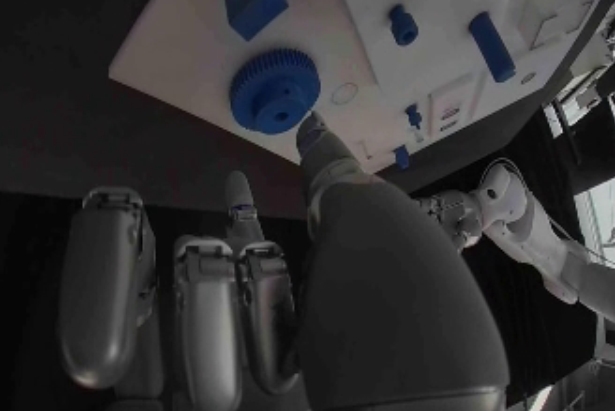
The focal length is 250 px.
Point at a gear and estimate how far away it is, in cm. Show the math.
Location: (276, 92)
Edges: (239, 125), (308, 56)
Apparent size = sqrt((308 - 239)^2 + (125 - 56)^2) = 98 px
Actual size ≈ 5.8 cm
Depth = focal length * actual size / apparent size = 250 * 5.8 / 98 = 14.8 cm
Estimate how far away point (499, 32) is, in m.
0.158
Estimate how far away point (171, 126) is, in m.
0.170
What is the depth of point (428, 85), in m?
0.214
